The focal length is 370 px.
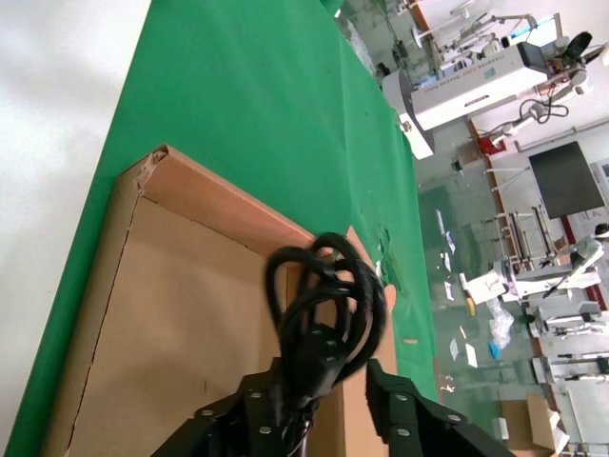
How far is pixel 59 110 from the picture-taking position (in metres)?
0.21

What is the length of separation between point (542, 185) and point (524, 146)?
733mm

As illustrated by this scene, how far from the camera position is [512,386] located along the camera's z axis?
4.27 metres

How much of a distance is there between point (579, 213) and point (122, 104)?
7.12 m

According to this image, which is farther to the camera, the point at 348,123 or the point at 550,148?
the point at 550,148

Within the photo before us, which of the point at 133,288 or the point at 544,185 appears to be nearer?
the point at 133,288

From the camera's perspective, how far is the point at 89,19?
24.1 cm

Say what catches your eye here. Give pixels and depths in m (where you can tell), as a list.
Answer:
- box floor (172, 314): 0.239 m
- cord (324, 304)

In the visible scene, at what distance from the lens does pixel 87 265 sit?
0.667ft

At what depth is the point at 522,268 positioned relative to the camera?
544.8 centimetres

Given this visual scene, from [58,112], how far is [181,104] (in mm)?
102

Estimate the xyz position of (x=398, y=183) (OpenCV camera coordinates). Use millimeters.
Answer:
(169, -88, 689)

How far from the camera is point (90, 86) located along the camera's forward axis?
231 mm

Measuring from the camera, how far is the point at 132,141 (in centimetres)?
24.9

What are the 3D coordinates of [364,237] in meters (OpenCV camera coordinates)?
(0.080, 0.009, 0.511)

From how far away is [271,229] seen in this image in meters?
0.29

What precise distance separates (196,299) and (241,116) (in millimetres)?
185

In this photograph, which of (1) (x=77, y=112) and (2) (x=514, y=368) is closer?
(1) (x=77, y=112)
